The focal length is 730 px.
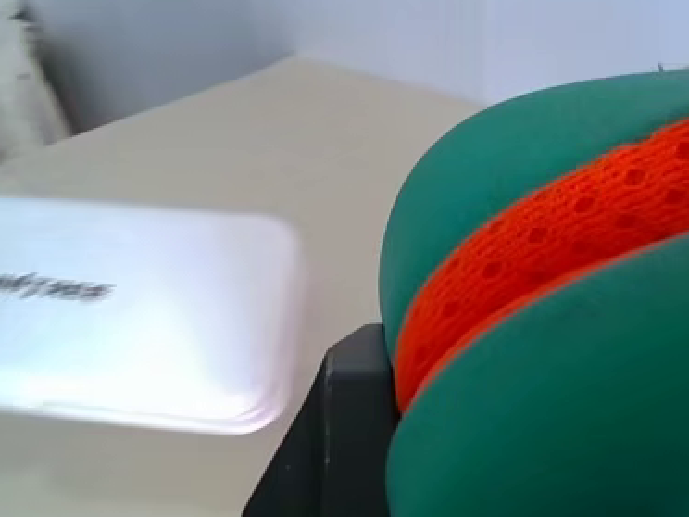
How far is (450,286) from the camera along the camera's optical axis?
0.067m

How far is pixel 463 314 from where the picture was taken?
0.065 m

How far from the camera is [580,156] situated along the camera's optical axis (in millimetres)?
67

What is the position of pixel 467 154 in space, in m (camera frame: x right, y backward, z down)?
(0.014, -0.084, -0.012)

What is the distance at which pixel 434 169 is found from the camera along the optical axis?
3.55 inches

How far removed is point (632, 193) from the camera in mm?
62

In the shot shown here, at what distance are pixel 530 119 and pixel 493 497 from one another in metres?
0.043

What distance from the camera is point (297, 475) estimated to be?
0.218 ft

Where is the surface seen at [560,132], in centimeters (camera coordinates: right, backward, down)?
(2.2, -7.4, -1.3)

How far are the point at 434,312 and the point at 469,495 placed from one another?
0.057ft

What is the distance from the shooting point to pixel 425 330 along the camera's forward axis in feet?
0.222

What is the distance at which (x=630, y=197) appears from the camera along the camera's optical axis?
62 mm

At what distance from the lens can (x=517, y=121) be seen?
83mm

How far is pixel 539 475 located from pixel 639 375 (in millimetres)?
11

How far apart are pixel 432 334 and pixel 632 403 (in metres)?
0.019

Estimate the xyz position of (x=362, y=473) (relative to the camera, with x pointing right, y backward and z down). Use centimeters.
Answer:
(0.2, -6.4, 1.9)
